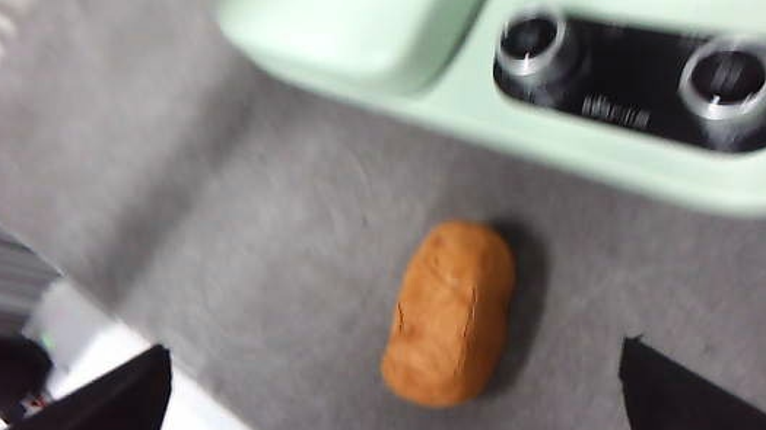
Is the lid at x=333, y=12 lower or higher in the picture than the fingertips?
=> higher
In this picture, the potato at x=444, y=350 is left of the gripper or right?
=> right
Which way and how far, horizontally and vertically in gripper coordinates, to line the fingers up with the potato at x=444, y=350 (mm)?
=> right 22 mm; down 97 mm
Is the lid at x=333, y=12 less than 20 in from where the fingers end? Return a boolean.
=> true
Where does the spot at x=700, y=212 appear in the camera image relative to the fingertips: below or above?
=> above
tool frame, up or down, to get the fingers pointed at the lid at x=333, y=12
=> up
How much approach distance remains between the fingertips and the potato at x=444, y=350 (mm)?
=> 151 mm
